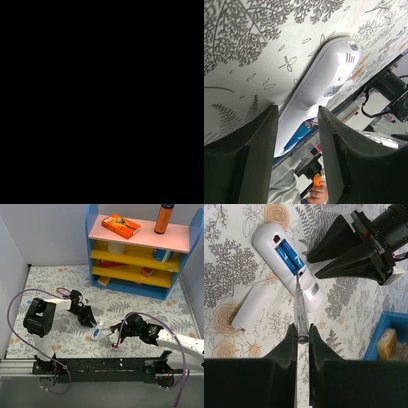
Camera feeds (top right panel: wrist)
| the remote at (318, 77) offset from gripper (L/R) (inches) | right 0.6 |
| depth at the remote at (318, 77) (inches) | 5.5 |
